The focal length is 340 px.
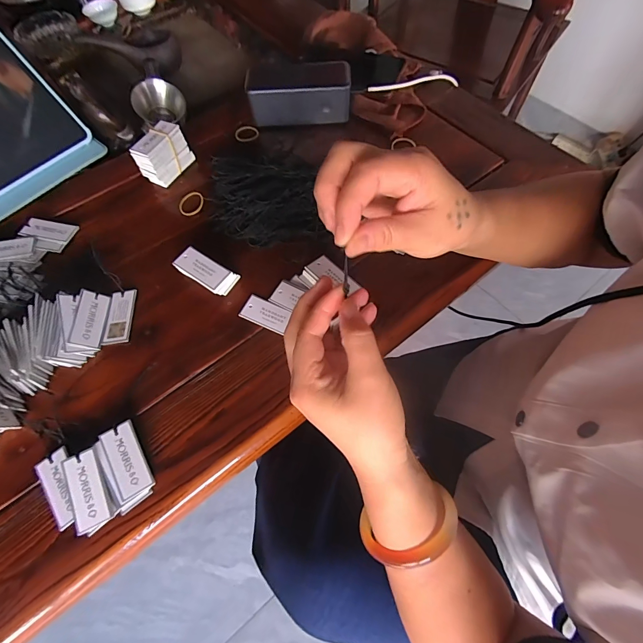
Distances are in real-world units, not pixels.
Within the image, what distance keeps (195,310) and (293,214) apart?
0.487 feet

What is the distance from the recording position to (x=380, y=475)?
0.211m

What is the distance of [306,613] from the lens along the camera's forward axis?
27.0cm

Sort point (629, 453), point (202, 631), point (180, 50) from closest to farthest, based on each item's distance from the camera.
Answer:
point (629, 453) < point (180, 50) < point (202, 631)

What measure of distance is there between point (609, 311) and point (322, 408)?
22.9 cm

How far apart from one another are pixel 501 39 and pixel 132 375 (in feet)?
4.469

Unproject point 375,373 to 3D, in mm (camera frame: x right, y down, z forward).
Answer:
(32, 31, 204)

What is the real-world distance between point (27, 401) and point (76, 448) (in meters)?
0.067

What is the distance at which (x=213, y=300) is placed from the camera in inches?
13.73

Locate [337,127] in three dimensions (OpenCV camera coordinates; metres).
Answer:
(0.021, -0.257, 0.450)

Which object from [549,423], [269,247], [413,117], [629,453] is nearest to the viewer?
[629,453]

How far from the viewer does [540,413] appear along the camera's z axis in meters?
0.248

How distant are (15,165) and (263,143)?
316mm

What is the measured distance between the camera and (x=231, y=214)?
1.233 feet

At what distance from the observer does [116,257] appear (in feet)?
1.242

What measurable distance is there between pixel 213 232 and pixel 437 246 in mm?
254

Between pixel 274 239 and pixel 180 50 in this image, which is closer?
pixel 274 239

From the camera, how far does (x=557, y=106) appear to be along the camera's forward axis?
54.14 inches

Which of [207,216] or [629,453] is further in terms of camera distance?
[207,216]

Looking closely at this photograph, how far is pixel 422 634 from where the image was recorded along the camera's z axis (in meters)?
0.236

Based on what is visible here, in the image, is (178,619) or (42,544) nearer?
(42,544)

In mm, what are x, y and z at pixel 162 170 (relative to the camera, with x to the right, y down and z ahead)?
(-191, -181, 408)

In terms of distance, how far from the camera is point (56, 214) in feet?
1.372
